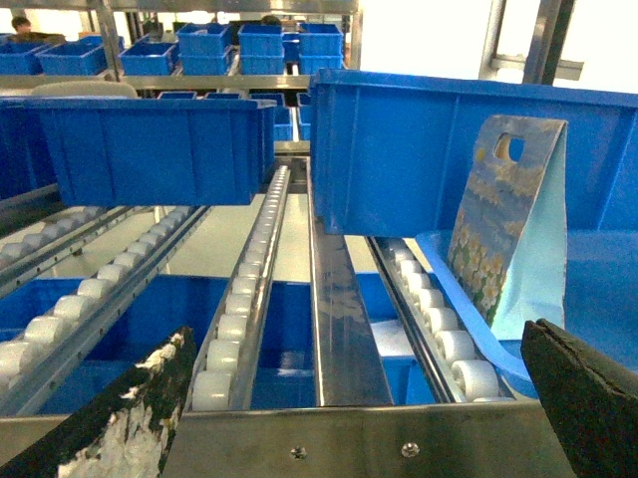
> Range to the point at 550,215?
Approx. 25.6 centimeters
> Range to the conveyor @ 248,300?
Approx. 37.2 centimeters
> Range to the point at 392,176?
Approx. 43.5 centimeters
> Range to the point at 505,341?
Approx. 29.0 centimeters
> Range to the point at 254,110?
Approx. 64.1 centimeters
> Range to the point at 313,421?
Approx. 19.3 centimeters
